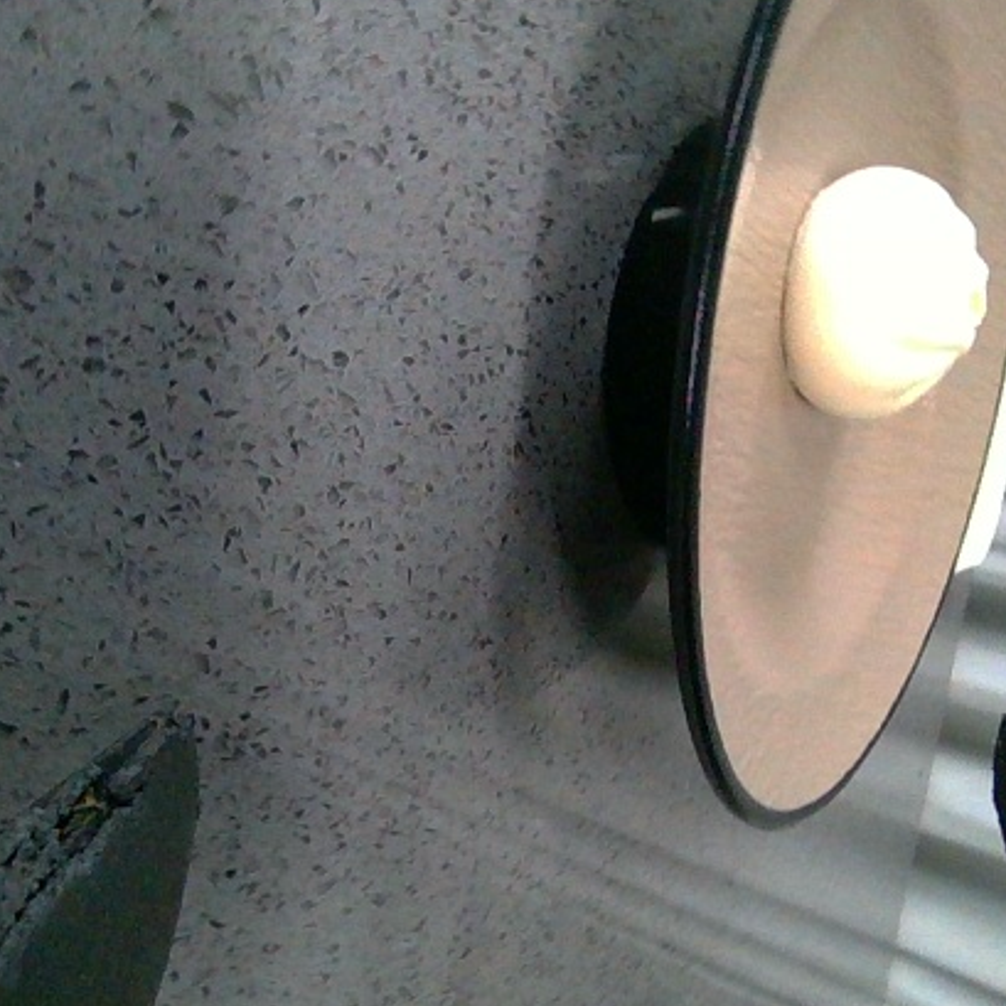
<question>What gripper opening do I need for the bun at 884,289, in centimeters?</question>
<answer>About 5 centimeters.</answer>
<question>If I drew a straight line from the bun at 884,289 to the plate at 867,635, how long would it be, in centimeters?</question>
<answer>Close to 11 centimeters.</answer>
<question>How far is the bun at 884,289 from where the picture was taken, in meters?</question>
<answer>About 0.21 meters from the camera.</answer>
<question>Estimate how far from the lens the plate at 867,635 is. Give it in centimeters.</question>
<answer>29 centimeters.</answer>
